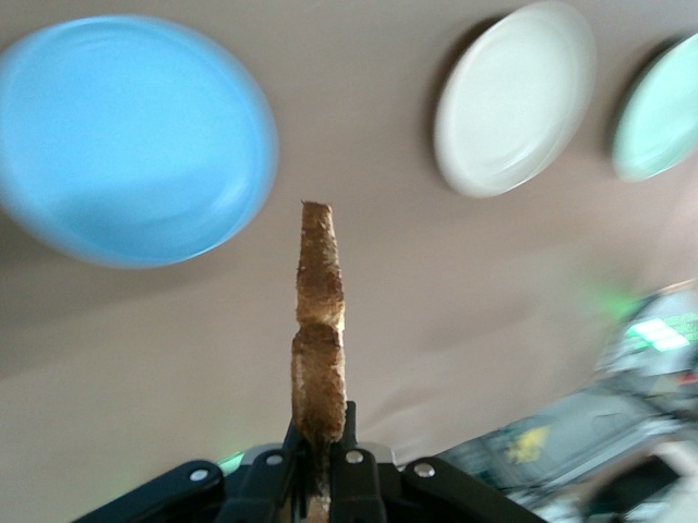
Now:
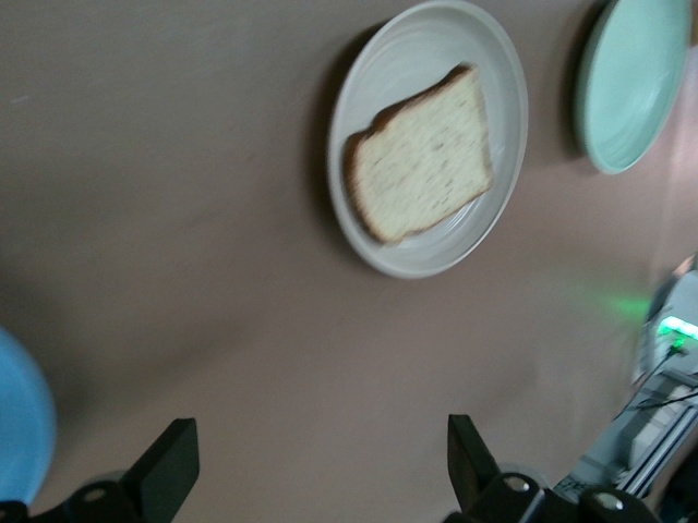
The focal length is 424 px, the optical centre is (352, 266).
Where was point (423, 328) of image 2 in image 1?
[458, 239]
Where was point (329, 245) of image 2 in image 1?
[423, 152]
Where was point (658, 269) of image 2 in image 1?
[646, 280]
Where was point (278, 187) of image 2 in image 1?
[409, 102]
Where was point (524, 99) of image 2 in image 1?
[581, 99]
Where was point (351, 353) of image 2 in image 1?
[408, 234]
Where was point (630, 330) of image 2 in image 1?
[606, 323]
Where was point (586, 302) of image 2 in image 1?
[577, 279]
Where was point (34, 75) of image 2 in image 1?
out of view
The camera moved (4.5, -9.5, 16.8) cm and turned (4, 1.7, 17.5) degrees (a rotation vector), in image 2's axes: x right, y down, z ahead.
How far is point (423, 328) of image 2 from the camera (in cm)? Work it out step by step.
Match in image 1: (458, 239)
Lens distortion: small
With the camera's turn undone = (458, 239) rotated by (-4, -1.7, -17.5) degrees = (436, 240)
Disparity in y = 240 - 328 = -88 px
Pixels from centre = 240 - 266 = -26 px
Depth = (focal length × move down - pixels from centre × move ahead) / disparity = (424 × (-9.5) - (-26) × 16.8) / (-88) = (-4028 - (-436.8)) / (-88) = -3591.2 / (-88) = 40.8 cm
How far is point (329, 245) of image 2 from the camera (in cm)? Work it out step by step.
Match in image 1: (423, 152)
Lens distortion: small
With the camera's turn undone = (423, 152) rotated by (-4, -1.7, -17.5) degrees = (377, 169)
Disparity in y = 169 - 245 = -76 px
Pixels from centre = 169 - 266 = -97 px
Depth = (focal length × move down - pixels from centre × move ahead) / disparity = (424 × (-9.5) - (-97) × 16.8) / (-76) = (-4028 - (-1629.6)) / (-76) = -2398.4 / (-76) = 31.6 cm
